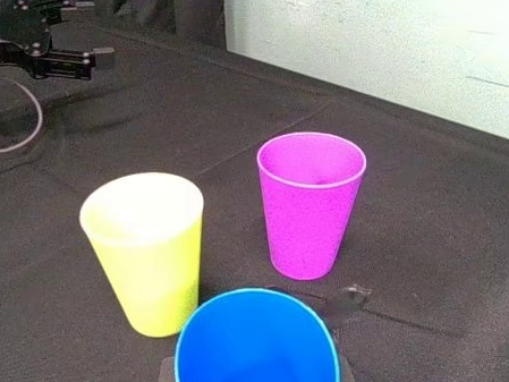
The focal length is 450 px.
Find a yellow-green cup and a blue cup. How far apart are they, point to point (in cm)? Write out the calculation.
Yellow-green cup: pixel (144, 252), depth: about 21.2 cm
Blue cup: pixel (255, 365), depth: about 18.7 cm
Gap in the image plane: about 6.9 cm
Depth gap = 21.2 - 18.7 = 2.5 cm
Total distance = sqrt(gap in the image plane^2 + depth gap^2) = sqrt(6.9^2 + 2.5^2) = 7.3 cm
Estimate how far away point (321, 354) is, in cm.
16.6
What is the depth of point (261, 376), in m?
0.189
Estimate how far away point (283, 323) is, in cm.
17.5
